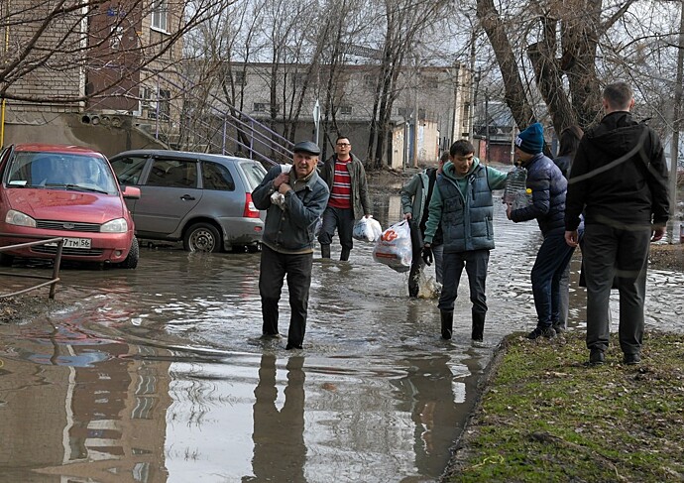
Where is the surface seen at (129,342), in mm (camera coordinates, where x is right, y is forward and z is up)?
(-1810, 8609, -861)

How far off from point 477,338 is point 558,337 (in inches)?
29.1

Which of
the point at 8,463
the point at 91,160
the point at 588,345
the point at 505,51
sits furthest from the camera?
the point at 505,51

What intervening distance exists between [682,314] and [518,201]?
3.72m

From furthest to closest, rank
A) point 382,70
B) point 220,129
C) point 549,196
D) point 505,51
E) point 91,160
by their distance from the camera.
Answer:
1. point 382,70
2. point 220,129
3. point 505,51
4. point 91,160
5. point 549,196

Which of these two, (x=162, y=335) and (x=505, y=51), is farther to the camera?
(x=505, y=51)

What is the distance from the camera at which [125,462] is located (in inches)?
206

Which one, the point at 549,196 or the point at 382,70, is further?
the point at 382,70

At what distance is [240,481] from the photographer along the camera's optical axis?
5.05 meters

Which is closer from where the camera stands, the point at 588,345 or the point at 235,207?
the point at 588,345

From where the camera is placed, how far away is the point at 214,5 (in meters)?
8.96

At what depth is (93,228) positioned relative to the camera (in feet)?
43.4

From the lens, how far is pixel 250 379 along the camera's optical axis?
7.43m

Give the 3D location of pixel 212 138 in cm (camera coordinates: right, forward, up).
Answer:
(-372, 2911, 297)

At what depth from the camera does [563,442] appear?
17.6ft

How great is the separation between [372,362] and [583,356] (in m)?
1.68

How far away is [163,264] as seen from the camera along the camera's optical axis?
1471cm

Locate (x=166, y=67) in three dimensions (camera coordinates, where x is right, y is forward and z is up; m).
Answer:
(-1.72, 9.88, 1.70)

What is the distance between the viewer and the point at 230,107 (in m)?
27.0

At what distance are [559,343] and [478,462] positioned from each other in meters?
3.88

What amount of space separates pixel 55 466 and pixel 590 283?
4.04 m

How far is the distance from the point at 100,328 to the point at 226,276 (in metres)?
4.53

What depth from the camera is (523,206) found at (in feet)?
29.4
